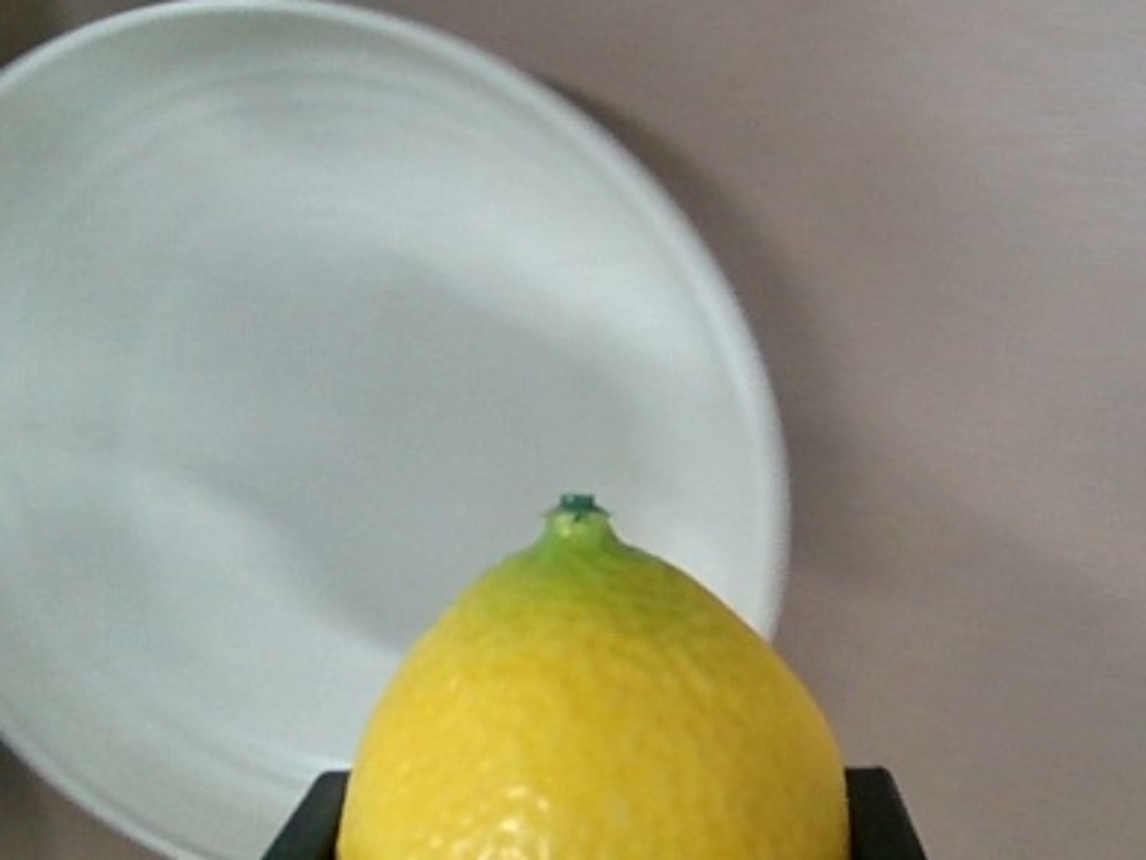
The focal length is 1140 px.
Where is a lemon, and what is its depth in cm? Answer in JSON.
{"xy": [593, 843], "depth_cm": 11.5}
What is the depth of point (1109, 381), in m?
0.223
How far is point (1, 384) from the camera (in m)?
0.242
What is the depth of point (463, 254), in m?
0.221
